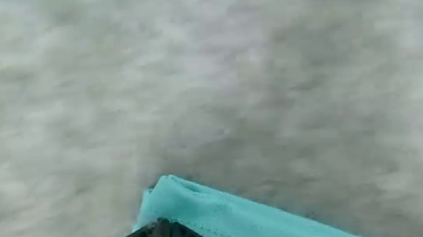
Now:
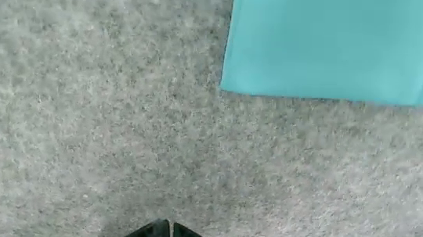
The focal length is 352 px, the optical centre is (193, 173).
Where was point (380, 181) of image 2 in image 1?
out of view
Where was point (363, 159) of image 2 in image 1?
out of view
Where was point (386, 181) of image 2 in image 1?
out of view
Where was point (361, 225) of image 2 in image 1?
out of view
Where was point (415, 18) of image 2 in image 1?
out of view
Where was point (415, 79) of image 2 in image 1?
out of view
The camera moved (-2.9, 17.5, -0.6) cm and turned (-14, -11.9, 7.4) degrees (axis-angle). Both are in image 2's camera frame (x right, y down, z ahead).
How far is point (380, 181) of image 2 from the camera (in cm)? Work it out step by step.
In image 1: out of view, so can't triangulate
Depth ≈ 22.0 cm
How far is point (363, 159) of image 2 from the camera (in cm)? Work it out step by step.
In image 1: out of view, so can't triangulate
Depth ≈ 21.4 cm
